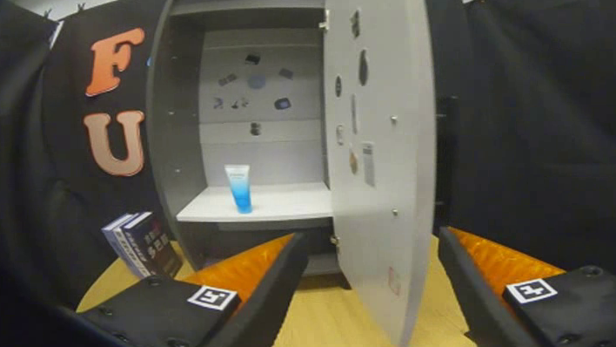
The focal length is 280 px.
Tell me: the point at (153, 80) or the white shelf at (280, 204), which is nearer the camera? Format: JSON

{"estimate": "point at (153, 80)"}

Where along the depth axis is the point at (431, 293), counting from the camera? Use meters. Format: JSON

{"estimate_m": 0.650}

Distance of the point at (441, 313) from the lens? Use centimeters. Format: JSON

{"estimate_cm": 56.8}

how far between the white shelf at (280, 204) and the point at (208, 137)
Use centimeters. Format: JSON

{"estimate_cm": 33.7}

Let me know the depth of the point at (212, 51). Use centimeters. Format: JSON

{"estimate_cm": 74.7}

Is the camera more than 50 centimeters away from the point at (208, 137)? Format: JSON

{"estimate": true}

